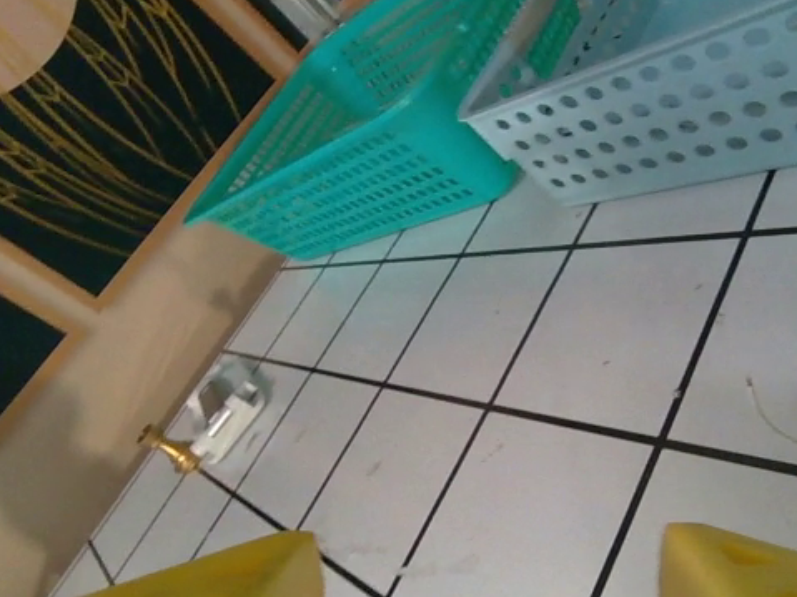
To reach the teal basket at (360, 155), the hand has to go left.
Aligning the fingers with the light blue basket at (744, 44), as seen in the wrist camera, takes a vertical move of 6 cm up.
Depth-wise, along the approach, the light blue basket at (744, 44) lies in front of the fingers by 19 cm.
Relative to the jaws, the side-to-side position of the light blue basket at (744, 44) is 10 cm to the right.
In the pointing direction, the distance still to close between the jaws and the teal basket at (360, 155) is 35 cm.
